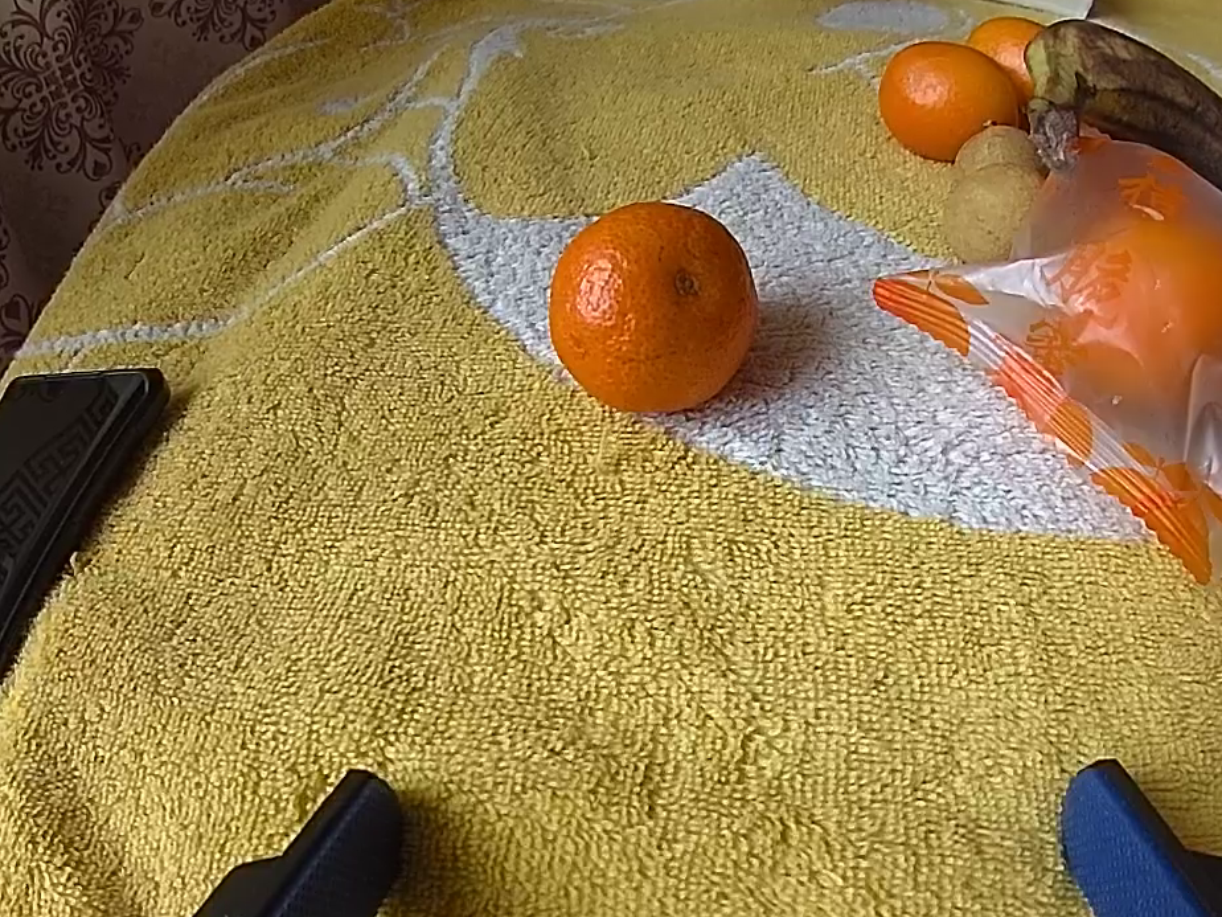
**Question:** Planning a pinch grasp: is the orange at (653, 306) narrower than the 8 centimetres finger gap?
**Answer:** Yes.

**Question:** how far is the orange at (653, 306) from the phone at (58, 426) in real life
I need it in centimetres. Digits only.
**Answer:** 15.5

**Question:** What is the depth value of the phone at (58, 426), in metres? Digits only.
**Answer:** 0.150

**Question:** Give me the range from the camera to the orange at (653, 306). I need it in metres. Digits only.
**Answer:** 0.135

